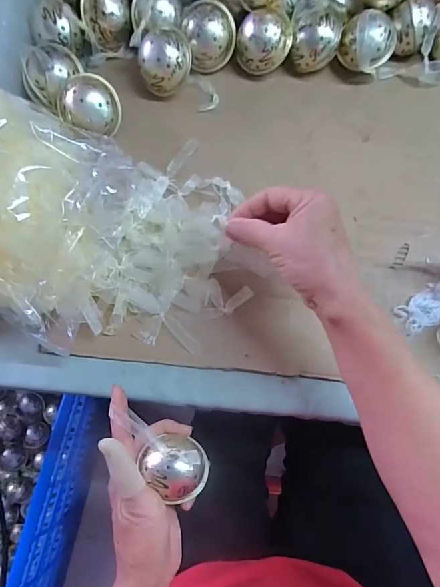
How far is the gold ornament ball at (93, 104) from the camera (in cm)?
41.5
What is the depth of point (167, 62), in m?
0.40
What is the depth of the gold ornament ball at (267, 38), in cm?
43.9
